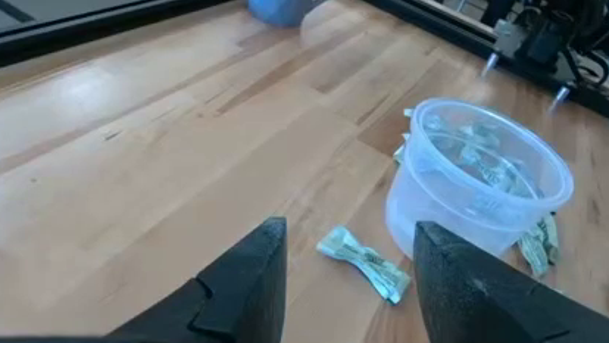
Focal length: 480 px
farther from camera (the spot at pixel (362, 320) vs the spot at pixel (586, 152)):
the spot at pixel (586, 152)
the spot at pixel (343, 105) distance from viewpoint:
46.4 centimeters
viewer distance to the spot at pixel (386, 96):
50.6 centimeters
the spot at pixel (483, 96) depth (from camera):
58.6 centimeters
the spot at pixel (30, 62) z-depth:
37.2 centimeters
